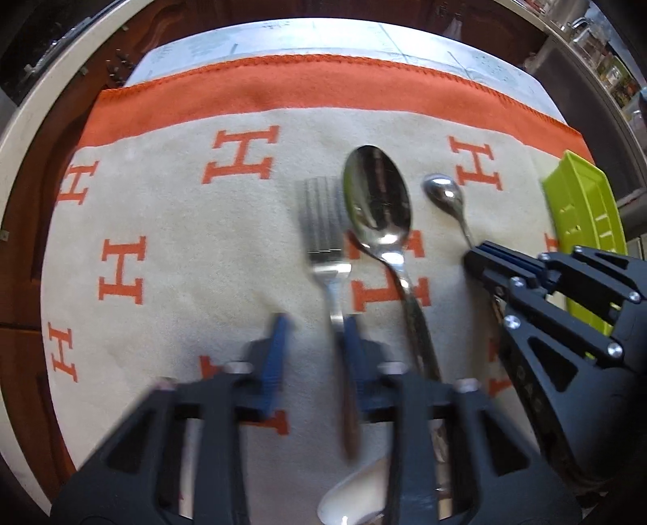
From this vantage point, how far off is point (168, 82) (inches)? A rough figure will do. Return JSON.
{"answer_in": 6}
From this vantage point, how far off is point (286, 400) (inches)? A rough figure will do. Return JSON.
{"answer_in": 4}
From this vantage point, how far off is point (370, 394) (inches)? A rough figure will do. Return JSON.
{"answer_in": 3}
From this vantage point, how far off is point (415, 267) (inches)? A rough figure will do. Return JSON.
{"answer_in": 5}
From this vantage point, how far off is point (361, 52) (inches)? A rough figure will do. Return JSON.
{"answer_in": 7}
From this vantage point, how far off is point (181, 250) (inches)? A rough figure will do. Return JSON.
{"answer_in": 5}
